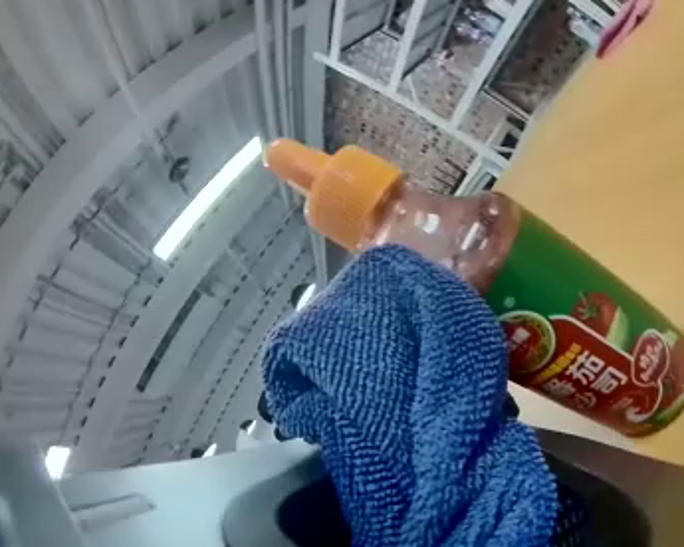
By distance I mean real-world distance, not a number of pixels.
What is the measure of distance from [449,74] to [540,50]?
699 millimetres

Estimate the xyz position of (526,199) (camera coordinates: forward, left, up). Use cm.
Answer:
(38.0, -26.8, 11.6)

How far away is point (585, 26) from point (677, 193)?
1528 mm

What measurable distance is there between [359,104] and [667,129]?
2.934 m

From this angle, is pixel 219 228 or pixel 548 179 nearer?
pixel 548 179

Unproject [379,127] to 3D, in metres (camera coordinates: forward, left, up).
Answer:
(2.736, -0.302, 1.406)

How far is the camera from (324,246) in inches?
196.25

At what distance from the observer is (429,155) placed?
2640 mm

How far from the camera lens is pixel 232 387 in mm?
4834

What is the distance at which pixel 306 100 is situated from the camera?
3.024 m

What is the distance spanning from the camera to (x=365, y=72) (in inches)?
90.85

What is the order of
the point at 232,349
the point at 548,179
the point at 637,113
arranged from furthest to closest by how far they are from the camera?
the point at 232,349 > the point at 548,179 > the point at 637,113

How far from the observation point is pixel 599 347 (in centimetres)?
6.4

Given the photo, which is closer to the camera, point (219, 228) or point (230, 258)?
point (219, 228)

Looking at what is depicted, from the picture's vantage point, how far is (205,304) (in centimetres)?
371.3

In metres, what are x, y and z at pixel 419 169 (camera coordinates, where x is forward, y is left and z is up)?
(2.871, -0.739, 1.066)

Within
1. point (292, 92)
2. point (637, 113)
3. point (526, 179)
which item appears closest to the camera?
point (637, 113)

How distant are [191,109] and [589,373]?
9.901 ft

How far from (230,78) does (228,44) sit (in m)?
0.687

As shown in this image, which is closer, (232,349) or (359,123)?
(359,123)

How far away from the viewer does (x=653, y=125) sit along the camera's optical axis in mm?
138

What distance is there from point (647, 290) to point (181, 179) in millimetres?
2498

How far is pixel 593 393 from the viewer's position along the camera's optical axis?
0.069 metres
